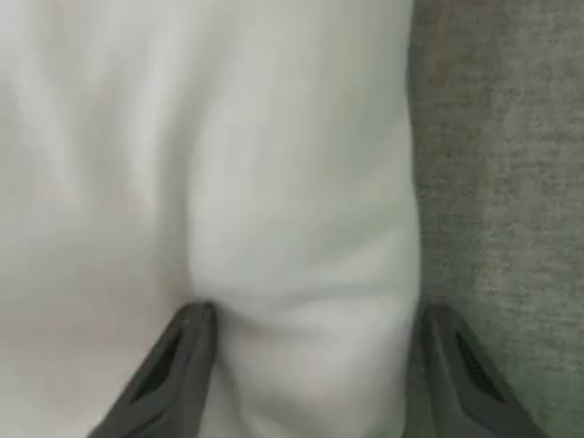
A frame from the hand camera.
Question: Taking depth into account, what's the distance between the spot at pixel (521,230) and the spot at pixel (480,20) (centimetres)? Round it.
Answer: 4

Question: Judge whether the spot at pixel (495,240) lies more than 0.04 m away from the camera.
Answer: yes

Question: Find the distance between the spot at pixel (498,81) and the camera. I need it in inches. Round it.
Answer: 4

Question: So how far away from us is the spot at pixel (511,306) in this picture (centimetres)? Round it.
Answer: 9

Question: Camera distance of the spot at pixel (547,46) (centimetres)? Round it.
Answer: 10

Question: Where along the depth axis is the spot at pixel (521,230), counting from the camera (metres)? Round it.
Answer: 0.10

